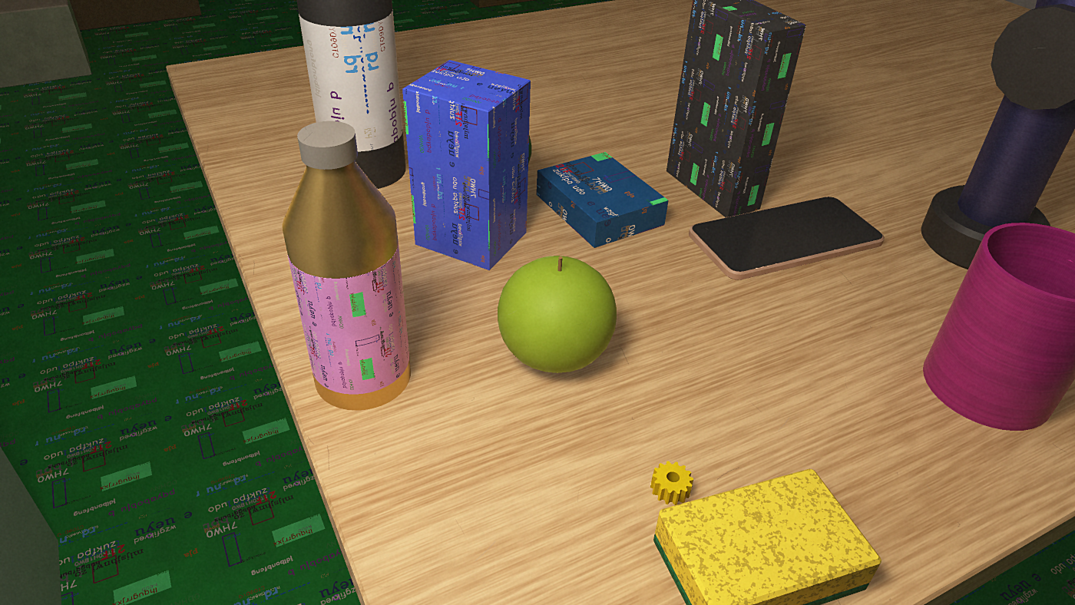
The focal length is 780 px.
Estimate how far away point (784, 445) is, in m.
0.494
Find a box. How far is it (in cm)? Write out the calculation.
Location: (468, 160)
Edge pixels: (461, 260), (467, 64)
Size in pixels = sqrt((467 - 461)**2 + (260 - 64)**2) = 196 px
Real size ~ 15.1 cm
Distance = focal length * real size / size in pixels = 780 * 15.1 / 196 = 60.1 cm
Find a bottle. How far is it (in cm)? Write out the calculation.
Location: (346, 274)
Edge pixels: (291, 276), (398, 254)
Size in pixels = sqrt((398 - 291)**2 + (276 - 254)**2) = 109 px
Real size ~ 6.2 cm
Distance = focal length * real size / size in pixels = 780 * 6.2 / 109 = 44.4 cm
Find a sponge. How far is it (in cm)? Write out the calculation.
Location: (765, 545)
Edge pixels: (672, 575), (855, 525)
Size in pixels = sqrt((855 - 672)**2 + (575 - 525)**2) = 190 px
Real size ~ 10.2 cm
Distance = focal length * real size / size in pixels = 780 * 10.2 / 190 = 41.9 cm
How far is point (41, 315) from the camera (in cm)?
167.9
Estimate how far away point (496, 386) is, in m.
0.526
